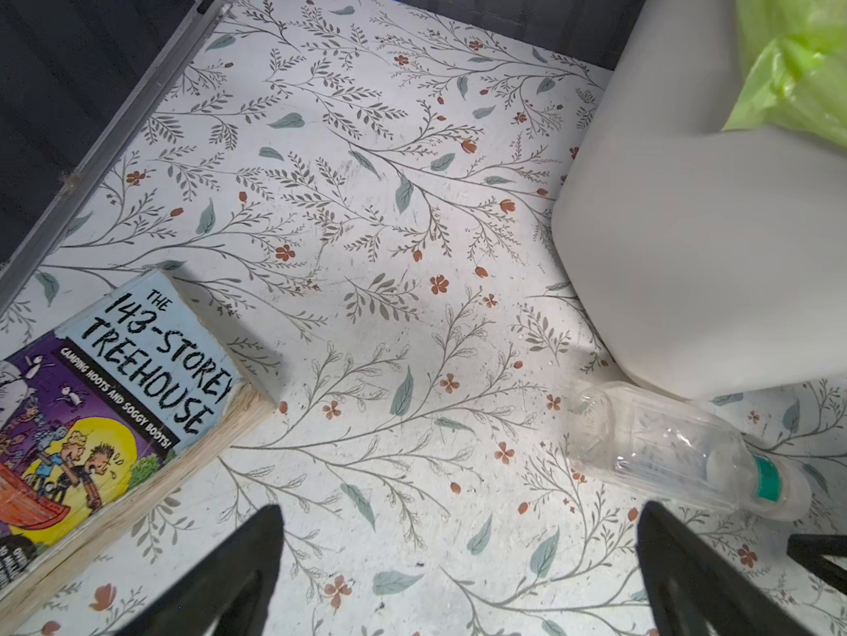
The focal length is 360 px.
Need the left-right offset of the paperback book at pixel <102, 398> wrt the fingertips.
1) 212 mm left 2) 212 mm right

1

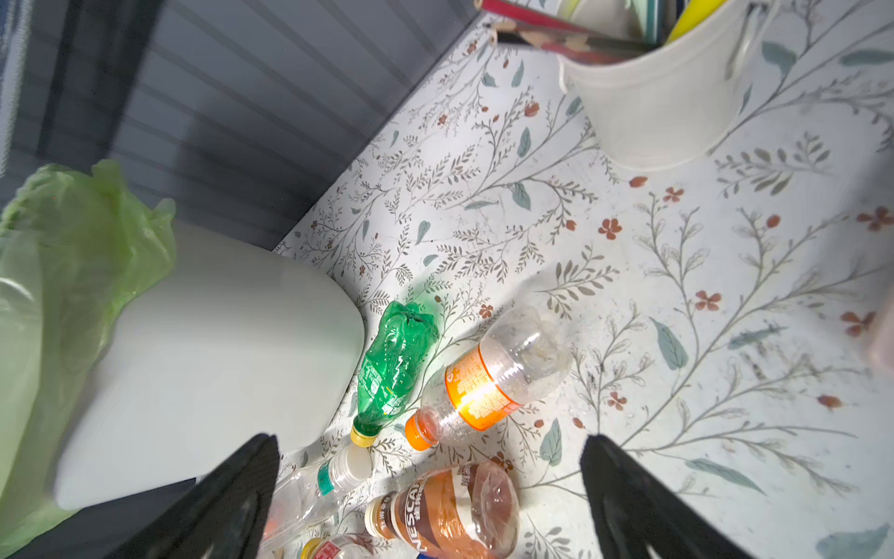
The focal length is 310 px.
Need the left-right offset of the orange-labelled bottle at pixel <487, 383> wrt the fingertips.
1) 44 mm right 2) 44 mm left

1

